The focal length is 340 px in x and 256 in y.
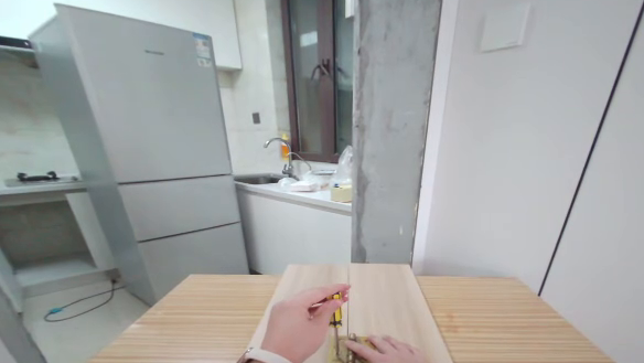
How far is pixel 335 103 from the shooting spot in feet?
7.228

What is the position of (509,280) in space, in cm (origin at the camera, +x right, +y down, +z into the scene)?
(50.7, 34.4, 84.1)

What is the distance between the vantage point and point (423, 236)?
3.404 ft

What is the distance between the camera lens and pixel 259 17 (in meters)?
2.486

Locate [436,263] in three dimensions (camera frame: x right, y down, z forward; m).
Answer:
(0.356, 0.328, 0.998)

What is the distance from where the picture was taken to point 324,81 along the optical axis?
2.235m

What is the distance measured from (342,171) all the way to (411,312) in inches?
46.31

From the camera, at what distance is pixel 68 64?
1.457 metres

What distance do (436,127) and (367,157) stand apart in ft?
0.757

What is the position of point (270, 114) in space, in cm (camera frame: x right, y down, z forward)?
(-33.6, -56.2, 258.1)

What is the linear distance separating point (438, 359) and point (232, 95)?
2.813 meters

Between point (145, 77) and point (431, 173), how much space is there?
1234 millimetres

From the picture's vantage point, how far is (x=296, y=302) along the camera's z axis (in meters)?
0.375

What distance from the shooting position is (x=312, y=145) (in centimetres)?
250.6

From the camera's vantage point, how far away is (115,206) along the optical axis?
1678mm

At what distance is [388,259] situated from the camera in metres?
1.093
